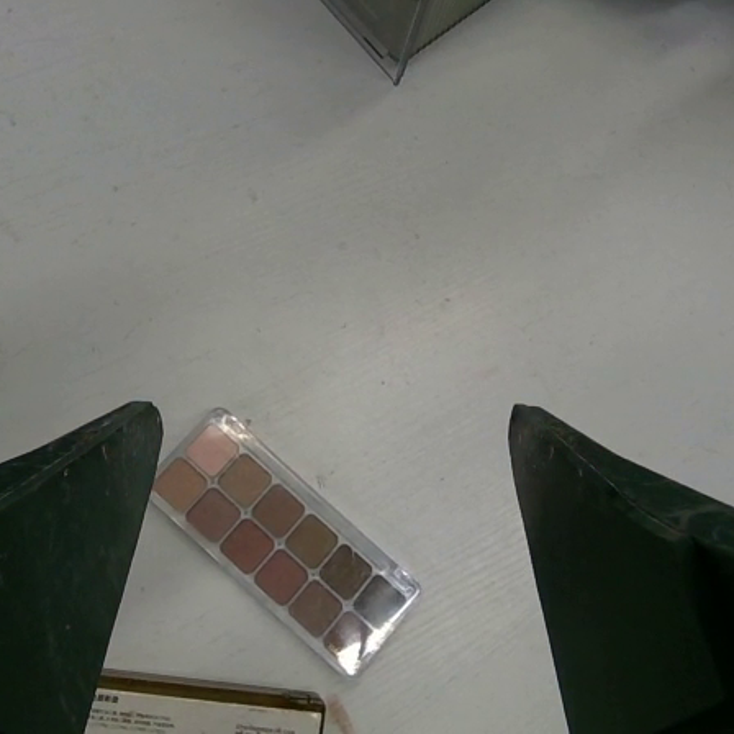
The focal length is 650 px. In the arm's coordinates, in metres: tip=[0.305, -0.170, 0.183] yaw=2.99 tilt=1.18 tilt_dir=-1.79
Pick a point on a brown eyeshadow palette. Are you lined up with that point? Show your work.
Brown eyeshadow palette: at (233, 497)
Going straight down, the gripper lands at: (288, 479)
Error right in the picture ≈ -0.025 m
Error up in the picture ≈ -0.009 m
Picture right, in the arm's axes = (cos(yaw), sin(yaw)) = (cos(2.99), sin(2.99)) = (-0.989, 0.151)
Picture up, in the arm's axes = (-sin(yaw), cos(yaw)) = (-0.151, -0.989)
Move = error right × picture right + error up × picture up = -0.025 × (-0.989, 0.151) + (-0.009) × (-0.151, -0.989) = (0.026, 0.005) m
Target = tip + move = (0.305, -0.170) + (0.026, 0.005) = (0.331, -0.165) m
Length of the move = √(0.026² + 0.005²) = 0.026 m
Lined up (within 0.02 m)? 0.026 ≥ 0.02, so no
